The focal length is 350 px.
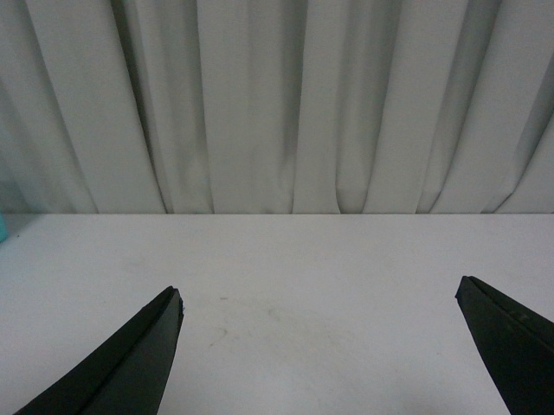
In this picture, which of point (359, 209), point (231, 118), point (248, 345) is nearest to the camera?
point (248, 345)

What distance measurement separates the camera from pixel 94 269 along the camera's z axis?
51.7cm

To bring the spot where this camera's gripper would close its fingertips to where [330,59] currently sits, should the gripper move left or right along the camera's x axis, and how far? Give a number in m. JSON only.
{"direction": "right", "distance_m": 0.057}

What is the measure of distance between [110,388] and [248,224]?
551 mm

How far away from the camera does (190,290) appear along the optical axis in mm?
477

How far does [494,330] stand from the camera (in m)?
0.083

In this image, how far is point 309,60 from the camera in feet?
1.391

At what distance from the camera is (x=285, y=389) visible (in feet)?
1.149

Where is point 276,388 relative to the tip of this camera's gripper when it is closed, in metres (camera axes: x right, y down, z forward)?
(-0.009, 0.159, 0.251)

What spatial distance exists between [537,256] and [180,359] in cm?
55.3

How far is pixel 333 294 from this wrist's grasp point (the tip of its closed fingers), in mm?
385

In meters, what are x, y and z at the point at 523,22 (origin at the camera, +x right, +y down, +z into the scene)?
(0.288, -0.223, 0.401)

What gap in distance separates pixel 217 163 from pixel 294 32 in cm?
20.6

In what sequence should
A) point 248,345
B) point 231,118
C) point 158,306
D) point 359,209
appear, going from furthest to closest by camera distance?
point 359,209 > point 231,118 > point 248,345 > point 158,306

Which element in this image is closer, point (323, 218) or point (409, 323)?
point (409, 323)

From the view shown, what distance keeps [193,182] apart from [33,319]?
27.8 centimetres

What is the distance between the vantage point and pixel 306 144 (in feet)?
1.614

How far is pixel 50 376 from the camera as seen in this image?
366mm

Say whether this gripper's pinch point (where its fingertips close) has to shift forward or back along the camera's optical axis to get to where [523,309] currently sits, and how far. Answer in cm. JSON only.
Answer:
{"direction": "back", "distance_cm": 2.2}

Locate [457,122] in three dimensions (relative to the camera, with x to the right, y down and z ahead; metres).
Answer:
(0.260, -0.129, 0.494)

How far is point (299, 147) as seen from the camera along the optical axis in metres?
0.495

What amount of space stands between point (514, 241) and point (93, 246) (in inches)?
27.77

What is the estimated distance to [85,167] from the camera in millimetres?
521

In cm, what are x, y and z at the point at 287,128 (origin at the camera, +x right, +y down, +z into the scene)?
(1.5, -12.0, 49.5)

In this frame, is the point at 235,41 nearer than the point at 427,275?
Yes

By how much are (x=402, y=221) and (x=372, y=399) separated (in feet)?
1.158
